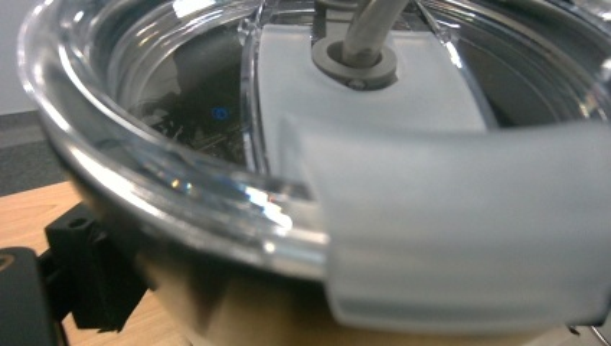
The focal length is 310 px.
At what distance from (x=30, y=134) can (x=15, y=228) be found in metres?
1.484

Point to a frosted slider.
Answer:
(463, 222)

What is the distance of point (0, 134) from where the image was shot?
1.415m

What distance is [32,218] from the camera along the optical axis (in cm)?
34.4

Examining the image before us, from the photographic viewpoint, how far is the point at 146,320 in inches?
10.90

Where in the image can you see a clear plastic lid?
(179, 173)

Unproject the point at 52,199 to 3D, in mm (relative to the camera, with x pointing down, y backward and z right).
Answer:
(31, -366, -298)

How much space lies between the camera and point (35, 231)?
1.089 ft

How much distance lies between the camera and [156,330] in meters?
0.272

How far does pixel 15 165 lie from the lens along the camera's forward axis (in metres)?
1.283

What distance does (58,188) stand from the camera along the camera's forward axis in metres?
0.381

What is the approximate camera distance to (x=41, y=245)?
320 mm

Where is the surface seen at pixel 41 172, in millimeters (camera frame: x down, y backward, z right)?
(-4, -1267, -1081)
